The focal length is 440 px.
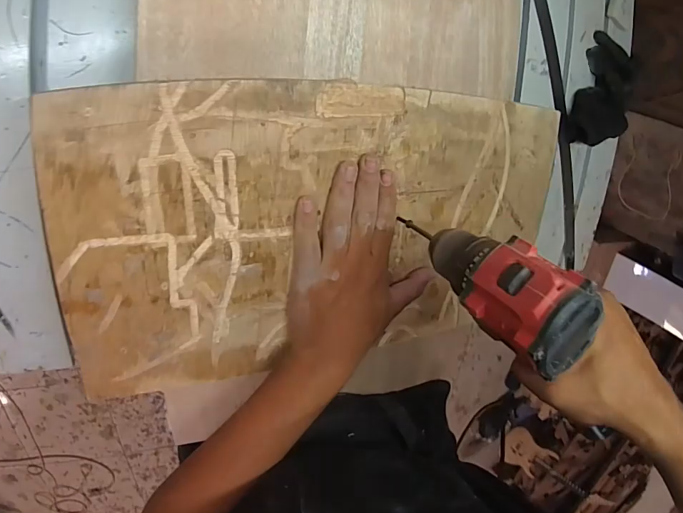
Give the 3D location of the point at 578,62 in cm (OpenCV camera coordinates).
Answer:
(35.0, -27.9, 52.5)

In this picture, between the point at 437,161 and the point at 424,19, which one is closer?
the point at 424,19

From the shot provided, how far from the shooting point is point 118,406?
1318mm

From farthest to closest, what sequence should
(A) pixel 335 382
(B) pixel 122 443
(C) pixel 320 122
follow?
(B) pixel 122 443, (A) pixel 335 382, (C) pixel 320 122

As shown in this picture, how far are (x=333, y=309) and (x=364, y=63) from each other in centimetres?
20.6

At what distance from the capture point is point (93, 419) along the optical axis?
1286 millimetres

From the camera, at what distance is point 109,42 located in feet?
0.92

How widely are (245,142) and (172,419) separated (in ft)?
0.96

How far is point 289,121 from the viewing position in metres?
0.31

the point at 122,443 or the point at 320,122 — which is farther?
the point at 122,443

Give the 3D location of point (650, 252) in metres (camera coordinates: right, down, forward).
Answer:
(1.528, -0.022, 1.764)

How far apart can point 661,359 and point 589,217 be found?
1904 millimetres

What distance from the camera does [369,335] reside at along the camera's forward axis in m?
0.38

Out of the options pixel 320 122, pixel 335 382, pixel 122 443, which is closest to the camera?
pixel 320 122

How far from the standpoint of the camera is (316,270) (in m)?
0.35

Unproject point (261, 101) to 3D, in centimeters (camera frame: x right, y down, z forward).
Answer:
(-5.6, -11.1, 29.6)

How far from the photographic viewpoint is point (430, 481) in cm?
30.8

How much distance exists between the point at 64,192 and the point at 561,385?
0.35 m

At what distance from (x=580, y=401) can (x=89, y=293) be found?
355 millimetres

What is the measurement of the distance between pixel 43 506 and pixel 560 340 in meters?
2.01

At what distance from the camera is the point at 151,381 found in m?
0.35

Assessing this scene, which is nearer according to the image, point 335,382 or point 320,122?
point 320,122

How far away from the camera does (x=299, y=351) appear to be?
372 mm
